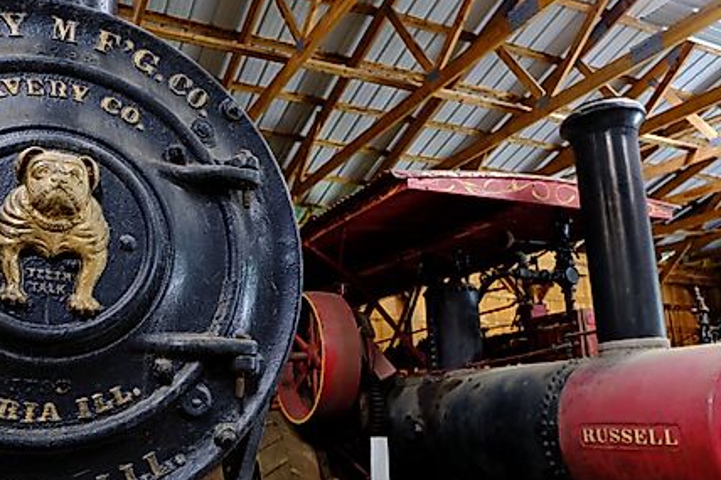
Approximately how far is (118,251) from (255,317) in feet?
1.02

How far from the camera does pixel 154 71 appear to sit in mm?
1342

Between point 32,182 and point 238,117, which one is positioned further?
point 238,117

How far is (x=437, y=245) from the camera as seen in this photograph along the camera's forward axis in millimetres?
4836

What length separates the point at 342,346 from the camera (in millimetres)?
4202

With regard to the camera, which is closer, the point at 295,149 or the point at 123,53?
the point at 123,53

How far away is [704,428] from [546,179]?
6.30 ft

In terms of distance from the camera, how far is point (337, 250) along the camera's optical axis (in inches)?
202

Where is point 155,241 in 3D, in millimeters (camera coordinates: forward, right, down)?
(1209, -402, 4)

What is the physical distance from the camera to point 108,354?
113cm

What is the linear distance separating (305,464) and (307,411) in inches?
17.6

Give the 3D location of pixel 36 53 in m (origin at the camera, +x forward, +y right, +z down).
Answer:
(1.20, -0.63, -0.36)

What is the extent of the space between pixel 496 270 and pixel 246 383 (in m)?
3.92

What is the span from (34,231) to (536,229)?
3911 millimetres

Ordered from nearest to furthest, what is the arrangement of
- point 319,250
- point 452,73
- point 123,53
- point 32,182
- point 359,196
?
point 32,182, point 123,53, point 359,196, point 319,250, point 452,73

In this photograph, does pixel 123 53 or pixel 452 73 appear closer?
pixel 123 53

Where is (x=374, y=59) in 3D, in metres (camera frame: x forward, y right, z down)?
(7.76, 0.11, -2.08)

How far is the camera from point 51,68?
3.92 feet

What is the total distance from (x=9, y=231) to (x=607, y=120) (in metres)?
2.97

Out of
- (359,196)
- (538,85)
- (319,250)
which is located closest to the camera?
(359,196)

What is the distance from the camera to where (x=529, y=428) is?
126 inches

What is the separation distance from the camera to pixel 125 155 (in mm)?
1229

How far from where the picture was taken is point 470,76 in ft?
27.6
